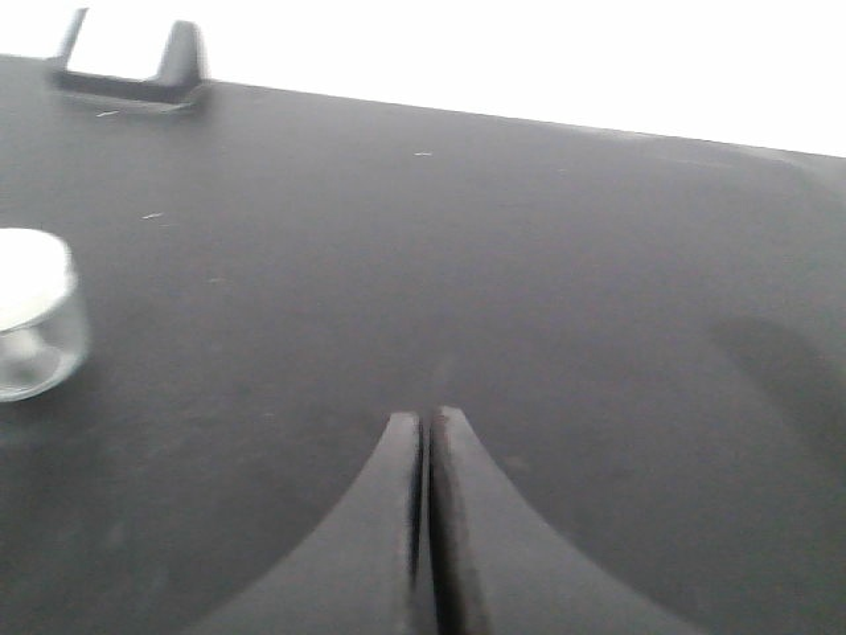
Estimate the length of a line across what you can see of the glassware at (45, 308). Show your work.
Real size ≈ 9.6 cm
Opposite edges: (45, 232), (45, 390)
Size in pixels = 390 - 232 = 158 px
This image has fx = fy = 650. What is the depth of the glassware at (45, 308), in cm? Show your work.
Depth = focal length * real size / size in pixels = 650 * 9.6 / 158 = 39.5 cm
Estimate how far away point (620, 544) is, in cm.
36.1
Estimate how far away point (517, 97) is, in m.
0.790
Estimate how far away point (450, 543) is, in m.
0.078
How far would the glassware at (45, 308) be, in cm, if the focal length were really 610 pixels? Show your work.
Depth = focal length * real size / size in pixels = 610 * 9.6 / 158 = 37.1 cm
